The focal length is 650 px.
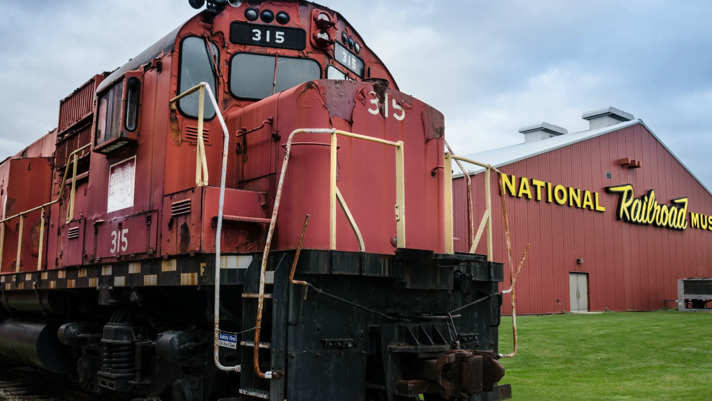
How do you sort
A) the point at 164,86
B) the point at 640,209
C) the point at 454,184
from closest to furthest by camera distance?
the point at 164,86 → the point at 454,184 → the point at 640,209

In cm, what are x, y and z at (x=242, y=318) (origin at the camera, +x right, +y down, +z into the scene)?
(-85, 88, 485)

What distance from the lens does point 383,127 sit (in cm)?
541

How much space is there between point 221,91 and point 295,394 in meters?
2.87

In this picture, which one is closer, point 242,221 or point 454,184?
point 242,221

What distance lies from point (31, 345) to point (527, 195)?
17.8 metres

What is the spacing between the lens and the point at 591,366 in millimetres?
11066

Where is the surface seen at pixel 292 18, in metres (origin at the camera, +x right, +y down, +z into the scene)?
(-0.59, -1.69, 6.04)

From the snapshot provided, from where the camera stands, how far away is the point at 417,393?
4.53m

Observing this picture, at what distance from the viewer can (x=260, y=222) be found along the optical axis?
4.99m

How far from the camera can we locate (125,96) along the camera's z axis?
6.08 metres

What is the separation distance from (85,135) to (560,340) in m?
10.5

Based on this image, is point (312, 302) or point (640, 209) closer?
point (312, 302)

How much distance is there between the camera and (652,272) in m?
28.4

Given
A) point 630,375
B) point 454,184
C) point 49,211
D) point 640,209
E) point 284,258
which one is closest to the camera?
point 284,258

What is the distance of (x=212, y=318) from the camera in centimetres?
520

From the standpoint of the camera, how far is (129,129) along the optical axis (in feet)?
20.0

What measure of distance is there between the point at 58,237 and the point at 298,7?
13.9 feet

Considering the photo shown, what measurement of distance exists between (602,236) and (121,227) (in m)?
23.4

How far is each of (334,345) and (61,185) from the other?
5333mm

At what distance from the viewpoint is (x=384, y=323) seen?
4825 mm

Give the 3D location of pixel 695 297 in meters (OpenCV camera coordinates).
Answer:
(13.75, 3.92, 25.61)

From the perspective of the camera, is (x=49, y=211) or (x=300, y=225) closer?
(x=300, y=225)
